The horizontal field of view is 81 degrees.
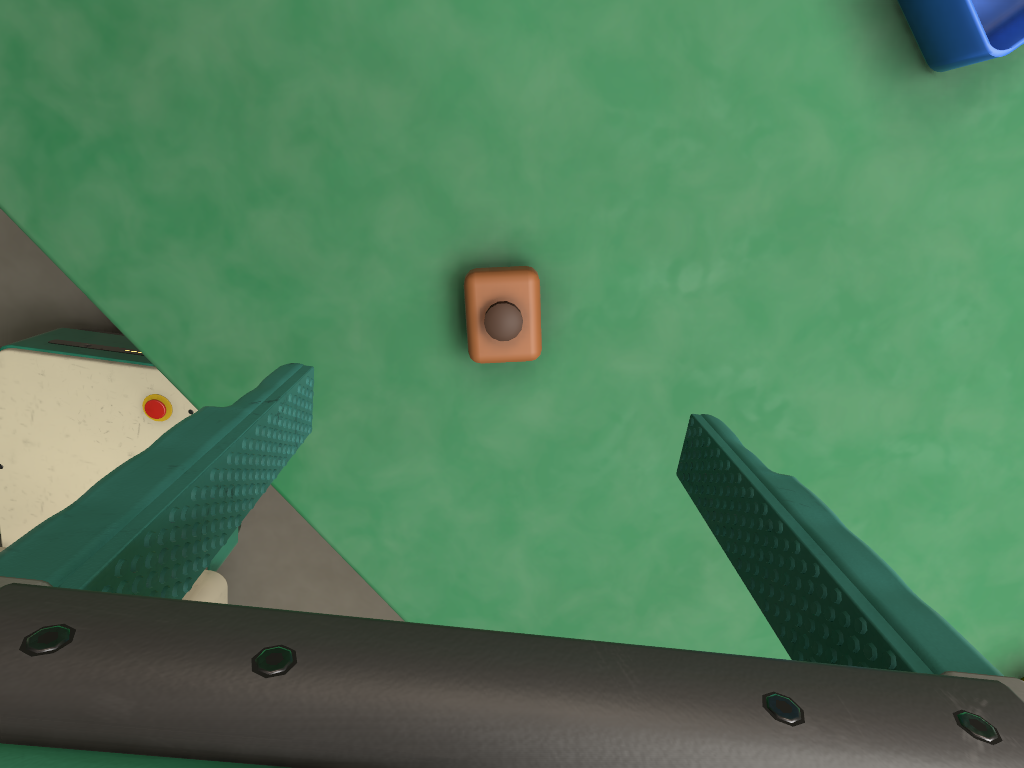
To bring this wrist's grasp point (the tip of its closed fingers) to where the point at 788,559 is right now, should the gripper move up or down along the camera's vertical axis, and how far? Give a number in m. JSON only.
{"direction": "down", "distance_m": 0.026}

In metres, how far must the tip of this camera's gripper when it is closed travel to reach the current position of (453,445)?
0.232

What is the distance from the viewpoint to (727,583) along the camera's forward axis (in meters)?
0.475

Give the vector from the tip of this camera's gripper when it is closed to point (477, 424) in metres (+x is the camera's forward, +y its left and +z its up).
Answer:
(0.222, 0.021, -0.016)

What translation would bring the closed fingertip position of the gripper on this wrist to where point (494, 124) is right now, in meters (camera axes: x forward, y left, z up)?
(0.160, 0.007, 0.172)

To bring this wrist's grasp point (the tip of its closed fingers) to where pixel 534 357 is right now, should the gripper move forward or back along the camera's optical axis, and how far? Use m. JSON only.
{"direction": "forward", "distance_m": 0.178}

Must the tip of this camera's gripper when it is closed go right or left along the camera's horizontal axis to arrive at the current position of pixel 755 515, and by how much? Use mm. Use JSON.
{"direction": "right", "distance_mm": 66}

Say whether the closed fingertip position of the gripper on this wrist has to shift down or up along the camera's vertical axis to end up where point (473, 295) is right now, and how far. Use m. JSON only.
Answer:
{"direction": "up", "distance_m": 0.068}

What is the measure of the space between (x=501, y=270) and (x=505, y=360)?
5.7cm

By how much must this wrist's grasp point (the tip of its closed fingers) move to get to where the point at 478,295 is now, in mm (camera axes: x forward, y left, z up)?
(163, 17, 68)

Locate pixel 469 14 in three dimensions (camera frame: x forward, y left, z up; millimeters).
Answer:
(349, 25, 215)

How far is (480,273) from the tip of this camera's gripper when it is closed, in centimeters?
18.2

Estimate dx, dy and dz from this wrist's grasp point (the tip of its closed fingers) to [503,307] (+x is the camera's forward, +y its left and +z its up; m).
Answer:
(0.156, 0.002, 0.060)

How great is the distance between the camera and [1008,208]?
388mm

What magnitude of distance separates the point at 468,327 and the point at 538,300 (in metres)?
0.047

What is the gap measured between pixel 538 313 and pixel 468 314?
1.74 inches

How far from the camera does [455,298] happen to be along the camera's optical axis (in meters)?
0.401

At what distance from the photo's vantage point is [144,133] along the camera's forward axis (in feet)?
1.202

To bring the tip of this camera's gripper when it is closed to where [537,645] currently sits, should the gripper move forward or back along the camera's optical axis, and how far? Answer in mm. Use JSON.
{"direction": "back", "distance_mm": 134}

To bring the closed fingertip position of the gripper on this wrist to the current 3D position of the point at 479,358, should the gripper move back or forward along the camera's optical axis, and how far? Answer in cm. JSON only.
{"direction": "forward", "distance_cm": 17.6}
